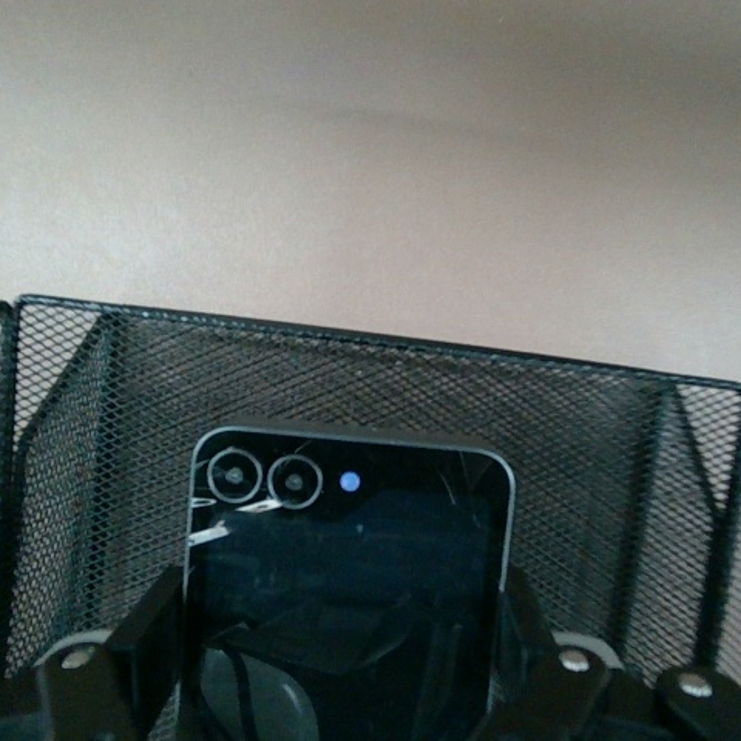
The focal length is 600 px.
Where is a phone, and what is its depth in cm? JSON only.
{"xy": [348, 548], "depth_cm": 13.7}
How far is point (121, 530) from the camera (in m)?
0.26
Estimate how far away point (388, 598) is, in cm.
13.8
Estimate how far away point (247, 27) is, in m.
0.25
